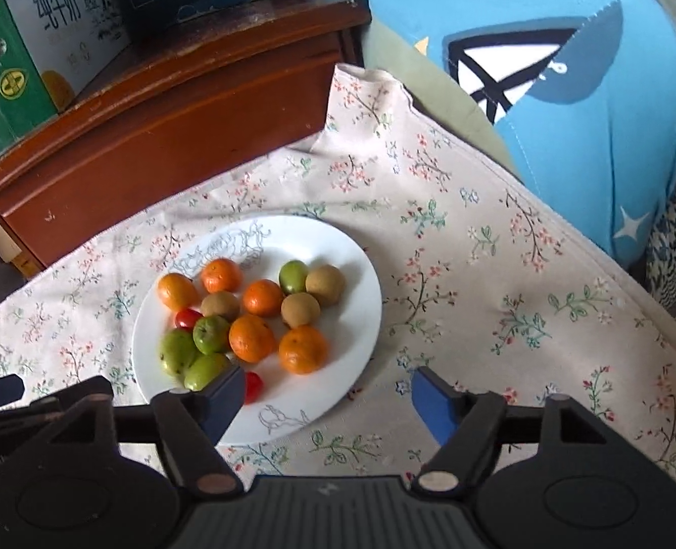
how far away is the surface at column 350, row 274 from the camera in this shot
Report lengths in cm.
Approx. 28.6 cm
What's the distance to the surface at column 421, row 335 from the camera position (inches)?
Approx. 9.9 in
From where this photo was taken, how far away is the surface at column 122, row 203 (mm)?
Approx. 369 mm
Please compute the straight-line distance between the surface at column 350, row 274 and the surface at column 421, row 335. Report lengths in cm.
Approx. 7.2 cm
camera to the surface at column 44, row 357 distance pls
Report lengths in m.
Approx. 0.301 m
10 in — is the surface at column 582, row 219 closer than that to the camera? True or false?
True
